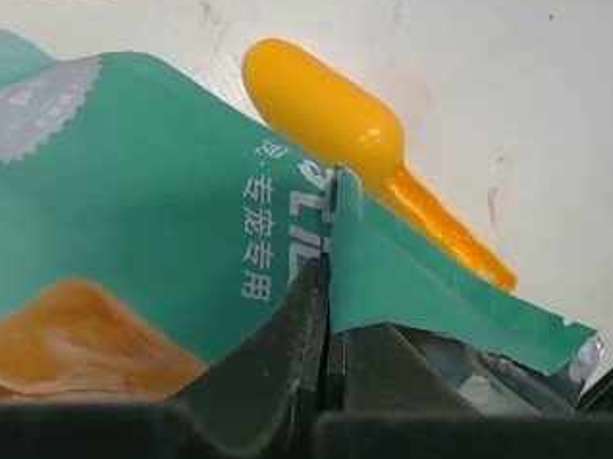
For this photo, is the spot at [149, 101] or the spot at [525, 317] closer to the camera? -> the spot at [525, 317]
What's the camera's distance to the spot at [373, 321]? -> 113 millimeters
Pick the nearer of the spot at [290, 390] and the spot at [172, 243]. -> the spot at [290, 390]
the depth at the spot at [515, 346]? -> 133 millimeters
Find the depth of the spot at [27, 159]. -> 183 millimeters
